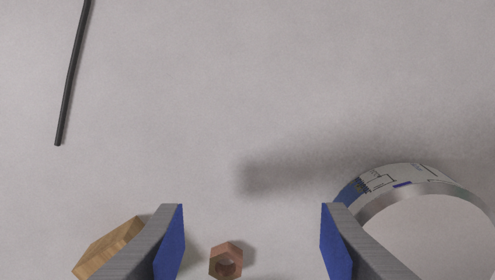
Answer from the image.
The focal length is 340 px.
Query: Check the photo: how much farther is the nut at pixel [224, 269] than the can at pixel [424, 220]?
a) 0.2 in
b) 0.8 in
c) 0.4 in
d) 1.7 in
Result: d
Query: Could you estimate how far pixel [451, 160] is from the camera?
a) 3.4 in
b) 7.5 in
Result: b
Query: Estimate how far from the lens pixel [259, 71] is.
a) 6.8 in
b) 14.6 in
Result: a
Query: When you look at this picture and think about how far things are from the camera, which would you say is nearer, pixel [409, 11] or pixel [29, 231]?
a) pixel [29, 231]
b) pixel [409, 11]
Result: b
Query: For my depth test, please say which of pixel [97, 1] and pixel [48, 178] is the farther object.
a) pixel [97, 1]
b) pixel [48, 178]
Result: b
Query: Depth to pixel [139, 214], please.
a) 7.7 in
b) 11.6 in
Result: a
